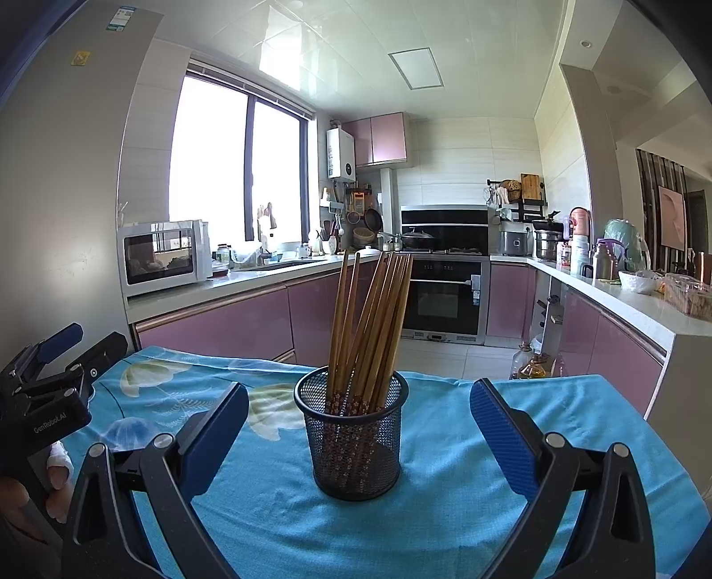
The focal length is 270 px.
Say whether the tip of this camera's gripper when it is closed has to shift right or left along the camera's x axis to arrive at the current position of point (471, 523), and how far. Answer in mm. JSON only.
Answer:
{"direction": "right", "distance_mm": 91}

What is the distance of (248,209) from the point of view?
1796mm

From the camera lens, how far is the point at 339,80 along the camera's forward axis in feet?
5.50

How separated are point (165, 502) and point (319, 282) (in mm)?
1469

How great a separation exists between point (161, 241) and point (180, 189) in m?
0.70

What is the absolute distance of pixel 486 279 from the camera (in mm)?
2100

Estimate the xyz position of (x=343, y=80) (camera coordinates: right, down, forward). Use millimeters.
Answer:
(-117, -1888, 1677)

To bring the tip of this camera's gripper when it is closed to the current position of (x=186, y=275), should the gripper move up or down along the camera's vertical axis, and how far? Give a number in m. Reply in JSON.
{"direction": "up", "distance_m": 0.166}

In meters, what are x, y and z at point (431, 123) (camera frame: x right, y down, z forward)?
(0.813, -2.023, 2.413)

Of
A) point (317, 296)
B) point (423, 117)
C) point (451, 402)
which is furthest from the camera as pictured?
point (423, 117)

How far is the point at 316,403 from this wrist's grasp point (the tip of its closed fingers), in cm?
11.7

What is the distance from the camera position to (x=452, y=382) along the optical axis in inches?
14.89

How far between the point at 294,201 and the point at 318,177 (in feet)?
1.05

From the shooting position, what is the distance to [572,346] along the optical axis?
2.884 feet

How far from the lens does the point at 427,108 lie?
2159 millimetres

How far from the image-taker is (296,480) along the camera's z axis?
8.63 inches

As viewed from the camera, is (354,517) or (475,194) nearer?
(354,517)

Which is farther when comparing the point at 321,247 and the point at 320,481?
the point at 321,247

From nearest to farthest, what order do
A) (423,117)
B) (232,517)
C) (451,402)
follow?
(232,517) → (451,402) → (423,117)

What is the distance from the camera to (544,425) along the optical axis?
9.94 inches

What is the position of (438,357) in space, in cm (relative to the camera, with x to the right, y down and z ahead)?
(65.5, 39.6, 212.2)

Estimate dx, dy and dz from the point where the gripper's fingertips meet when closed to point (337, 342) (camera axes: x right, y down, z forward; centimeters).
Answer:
(-1.9, -0.5, 12.2)

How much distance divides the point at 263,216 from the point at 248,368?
1356mm

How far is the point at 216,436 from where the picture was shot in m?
0.07

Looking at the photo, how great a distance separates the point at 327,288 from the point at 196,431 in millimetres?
1528

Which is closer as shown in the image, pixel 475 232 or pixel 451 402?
pixel 451 402

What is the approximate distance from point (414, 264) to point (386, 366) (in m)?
2.23
